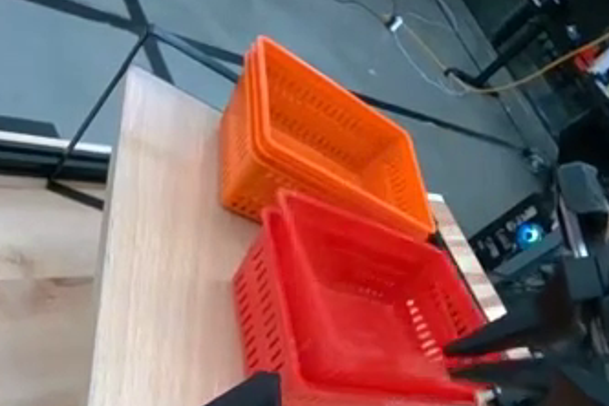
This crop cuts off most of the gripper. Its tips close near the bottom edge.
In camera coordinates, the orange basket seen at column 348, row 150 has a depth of 499 mm.
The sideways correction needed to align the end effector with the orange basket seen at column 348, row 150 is 22 mm left.
